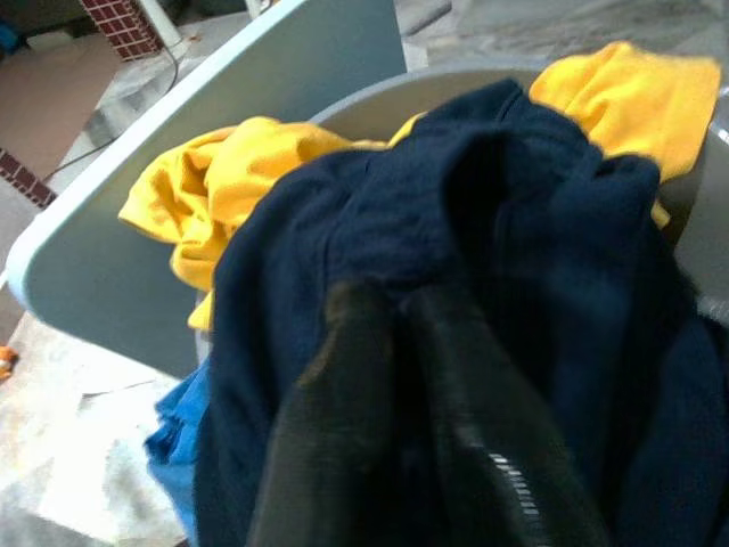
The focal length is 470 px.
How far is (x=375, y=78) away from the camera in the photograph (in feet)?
1.34

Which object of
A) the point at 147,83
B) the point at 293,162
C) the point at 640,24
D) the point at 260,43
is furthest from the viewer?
the point at 147,83

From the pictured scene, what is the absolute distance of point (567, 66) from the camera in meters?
0.30

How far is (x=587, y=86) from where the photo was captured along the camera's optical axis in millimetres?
292

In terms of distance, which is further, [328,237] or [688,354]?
[688,354]

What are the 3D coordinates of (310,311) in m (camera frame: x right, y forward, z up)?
(-0.015, 0.124, -0.010)

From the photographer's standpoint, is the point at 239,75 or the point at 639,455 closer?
the point at 639,455

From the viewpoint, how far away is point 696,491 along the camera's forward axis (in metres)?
0.13

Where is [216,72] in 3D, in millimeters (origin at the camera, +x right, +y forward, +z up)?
(-101, 307, 133)

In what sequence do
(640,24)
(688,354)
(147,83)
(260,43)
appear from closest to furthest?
(688,354) → (260,43) → (640,24) → (147,83)

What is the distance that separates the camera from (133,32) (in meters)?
1.63

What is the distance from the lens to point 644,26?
3.855ft

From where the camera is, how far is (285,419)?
63 millimetres

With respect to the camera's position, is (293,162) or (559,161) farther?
(293,162)

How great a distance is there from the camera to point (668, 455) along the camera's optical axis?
5.39 inches

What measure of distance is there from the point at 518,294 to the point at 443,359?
66 millimetres

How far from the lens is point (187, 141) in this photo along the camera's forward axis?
0.30 metres

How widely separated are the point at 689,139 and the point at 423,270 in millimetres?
247

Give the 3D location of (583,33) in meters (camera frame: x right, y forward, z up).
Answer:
(0.563, 1.213, 0.626)

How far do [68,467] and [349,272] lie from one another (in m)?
1.03

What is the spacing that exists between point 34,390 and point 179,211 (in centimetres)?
100.4

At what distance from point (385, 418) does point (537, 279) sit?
8.5 cm

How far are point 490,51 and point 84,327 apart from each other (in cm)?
126.8
